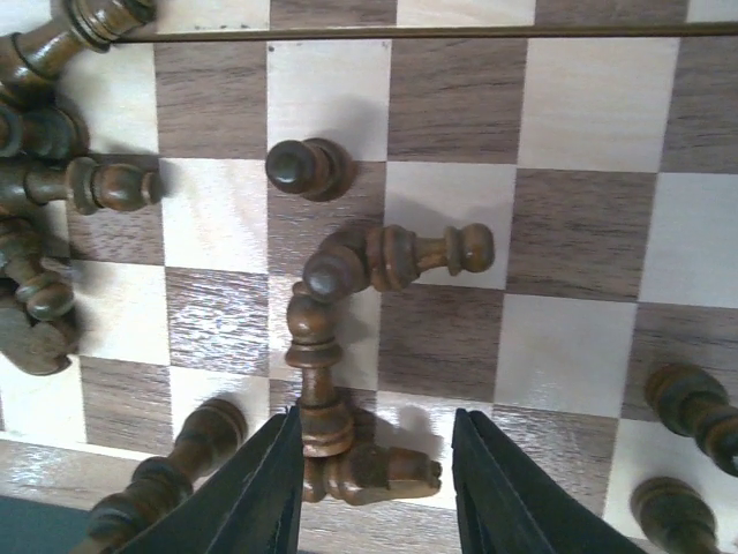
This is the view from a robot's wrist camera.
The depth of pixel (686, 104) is 96mm.
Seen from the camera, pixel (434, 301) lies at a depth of 114mm.
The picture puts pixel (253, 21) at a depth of 109mm.
